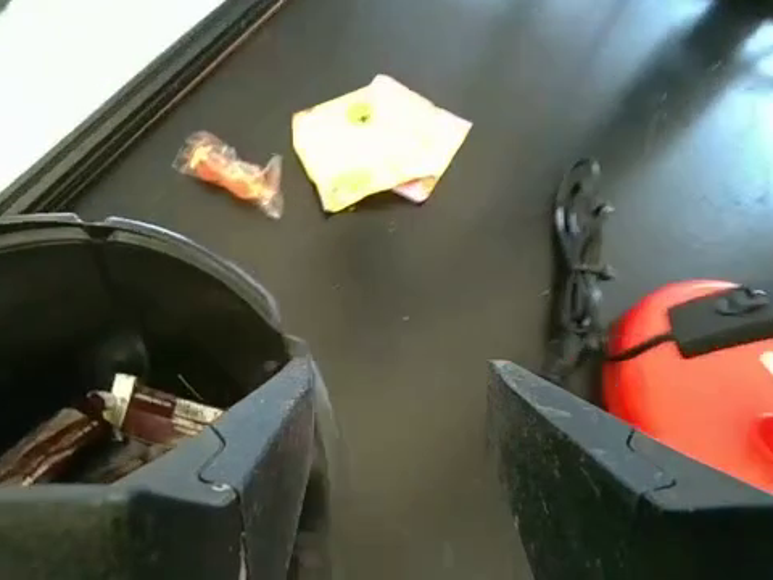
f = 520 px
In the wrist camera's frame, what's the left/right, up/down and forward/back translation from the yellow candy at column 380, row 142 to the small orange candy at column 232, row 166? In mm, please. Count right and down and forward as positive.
(-97, +18, -9)

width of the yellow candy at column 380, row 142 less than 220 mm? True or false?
true

